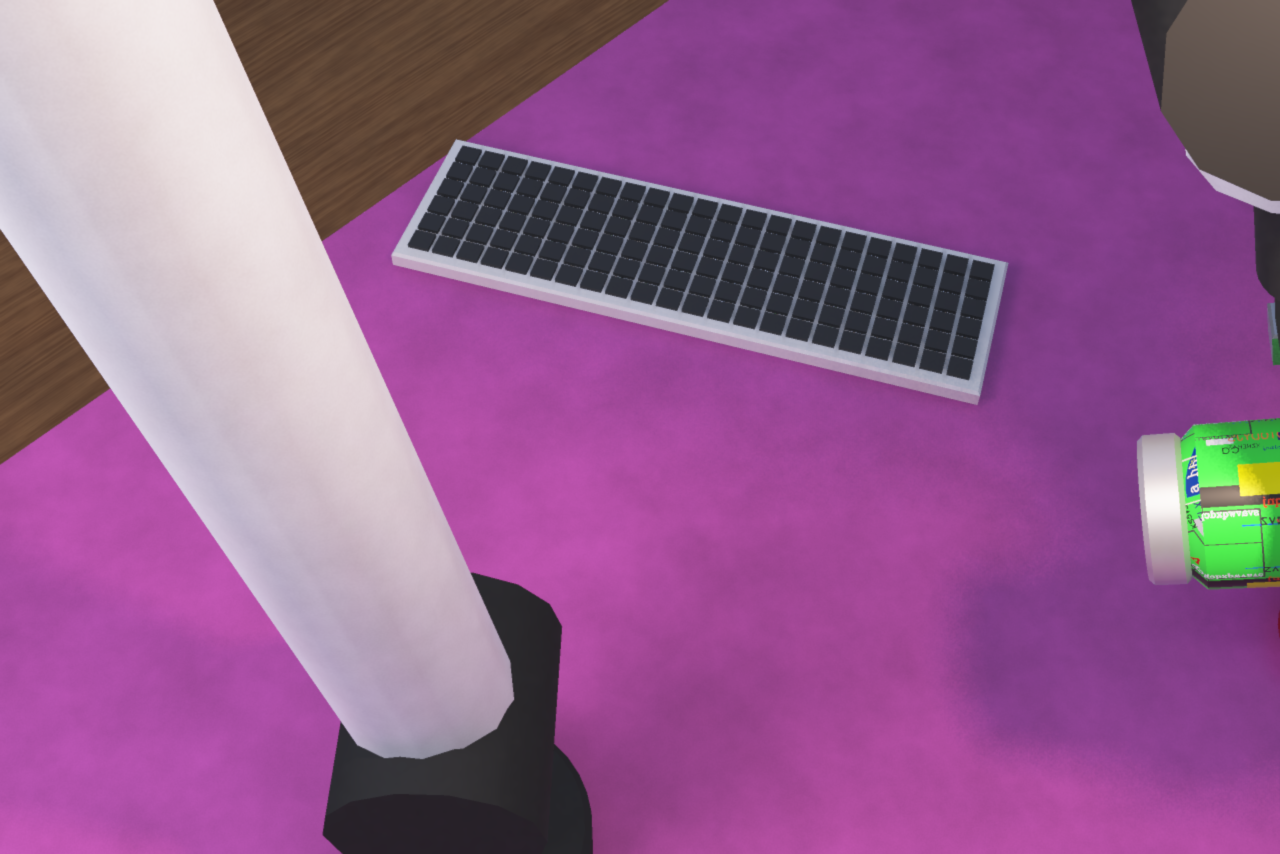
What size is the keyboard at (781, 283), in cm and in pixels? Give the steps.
Physical span ≈ 43.2 cm
Edge pixels: (422, 199), (992, 333)
Span in the image = √((992 − 422)² + (333 − 199)²) = 586 px
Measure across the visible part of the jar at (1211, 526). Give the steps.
Physical span ≈ 5.8 cm
Edge pixels: (1207, 424), (1214, 588)
Span in the image = √((1214 − 1207)² + (588 − 424)²) = 164 px
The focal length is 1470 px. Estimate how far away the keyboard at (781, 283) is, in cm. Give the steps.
Depth = focal length × physical span ÷ span in the image = 1470 × 43.2 ÷ 586 = 108.4 cm
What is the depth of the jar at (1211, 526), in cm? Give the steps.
Depth = focal length × physical span ÷ span in the image = 1470 × 5.8 ÷ 164 = 52.0 cm
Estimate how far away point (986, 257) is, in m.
1.10
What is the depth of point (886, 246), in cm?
108.2
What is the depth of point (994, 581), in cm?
93.2
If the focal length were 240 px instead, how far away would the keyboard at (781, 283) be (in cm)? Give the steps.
Depth = focal length × physical span ÷ span in the image = 240 × 43.2 ÷ 586 = 17.7 cm
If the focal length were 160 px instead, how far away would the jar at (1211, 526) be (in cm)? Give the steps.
Depth = focal length × physical span ÷ span in the image = 160 × 5.8 ÷ 164 = 5.7 cm
